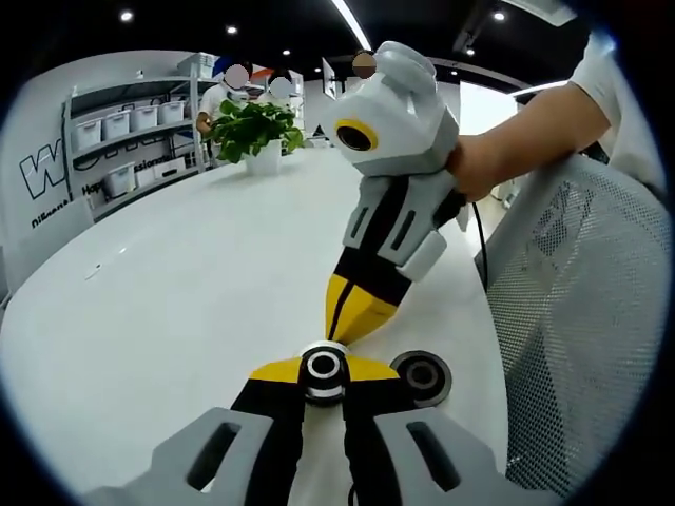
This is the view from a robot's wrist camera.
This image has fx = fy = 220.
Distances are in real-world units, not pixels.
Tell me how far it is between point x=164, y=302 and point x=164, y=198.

I'd say 68.0 centimeters.

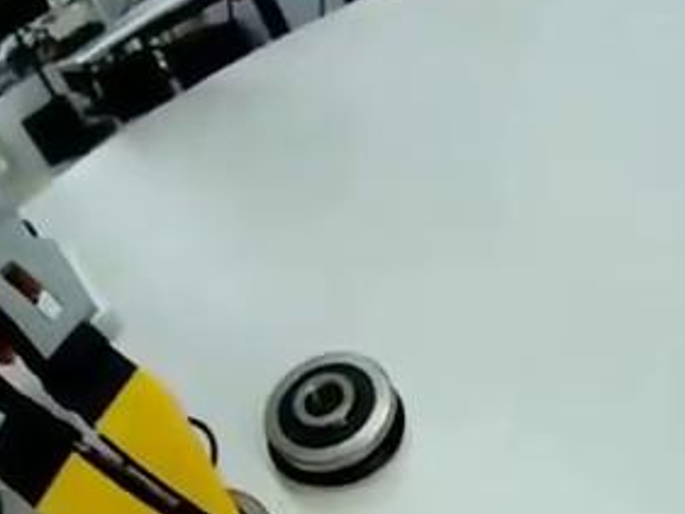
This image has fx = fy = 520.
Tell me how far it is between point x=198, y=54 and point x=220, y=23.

I'd say 21.4 centimeters.

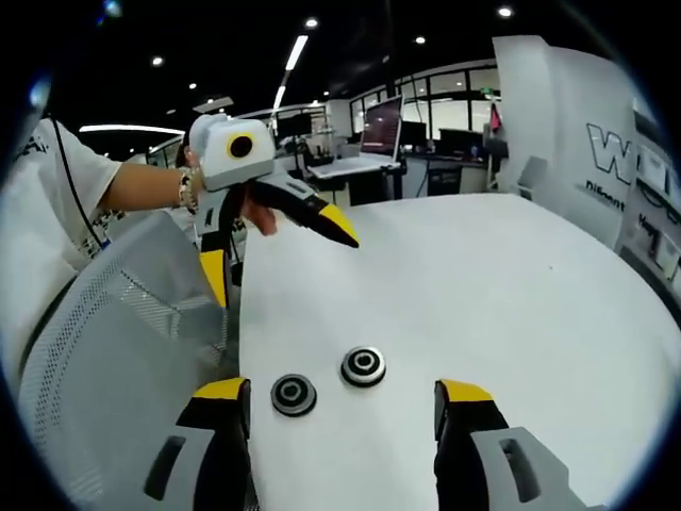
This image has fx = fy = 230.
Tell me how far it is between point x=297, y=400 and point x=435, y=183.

I'd say 219.7 centimeters.

